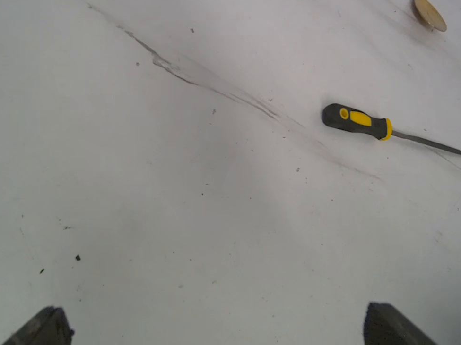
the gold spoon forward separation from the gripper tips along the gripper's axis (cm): 27
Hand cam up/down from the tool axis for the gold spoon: up
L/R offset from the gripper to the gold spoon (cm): 22 right
